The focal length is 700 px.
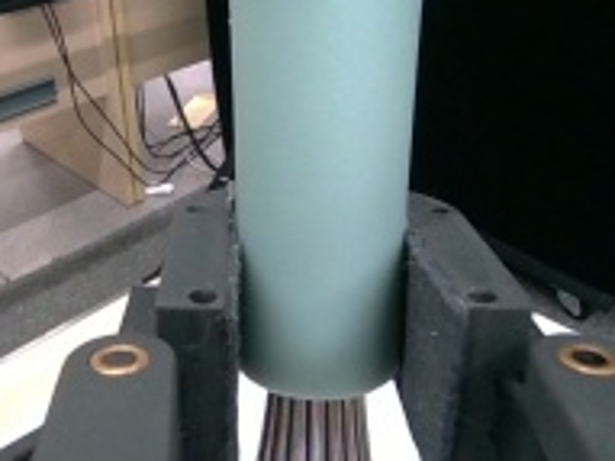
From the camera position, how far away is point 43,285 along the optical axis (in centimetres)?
157.1

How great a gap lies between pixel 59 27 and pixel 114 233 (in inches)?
20.57

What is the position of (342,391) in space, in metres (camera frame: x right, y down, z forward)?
(0.005, 0.022, 0.097)

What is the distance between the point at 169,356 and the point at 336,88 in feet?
0.120

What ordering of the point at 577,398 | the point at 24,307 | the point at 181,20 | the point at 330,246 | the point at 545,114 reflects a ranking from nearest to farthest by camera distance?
the point at 577,398 < the point at 330,246 < the point at 545,114 < the point at 24,307 < the point at 181,20

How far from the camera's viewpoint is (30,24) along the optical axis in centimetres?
142.6

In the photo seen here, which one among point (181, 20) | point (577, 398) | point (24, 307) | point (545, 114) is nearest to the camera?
point (577, 398)

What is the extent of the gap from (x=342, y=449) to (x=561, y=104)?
2.479 feet

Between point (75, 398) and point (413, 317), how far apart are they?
47mm

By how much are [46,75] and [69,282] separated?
0.474 metres

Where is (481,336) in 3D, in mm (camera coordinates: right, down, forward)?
(19, 12, 79)

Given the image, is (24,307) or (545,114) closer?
(545,114)

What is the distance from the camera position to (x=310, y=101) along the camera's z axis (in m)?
0.083

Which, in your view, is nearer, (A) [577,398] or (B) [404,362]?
(A) [577,398]

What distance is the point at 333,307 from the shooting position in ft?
0.303

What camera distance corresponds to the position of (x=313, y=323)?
0.305ft

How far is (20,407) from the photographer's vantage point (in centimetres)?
48.9

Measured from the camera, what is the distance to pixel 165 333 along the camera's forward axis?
7.6 centimetres

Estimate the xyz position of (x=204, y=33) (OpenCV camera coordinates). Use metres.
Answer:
(-0.268, -0.510, 1.782)

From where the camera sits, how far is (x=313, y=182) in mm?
87

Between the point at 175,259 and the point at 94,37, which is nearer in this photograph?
the point at 175,259

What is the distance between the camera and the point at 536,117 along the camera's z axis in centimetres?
81.3

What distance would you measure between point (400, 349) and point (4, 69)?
4.999 ft
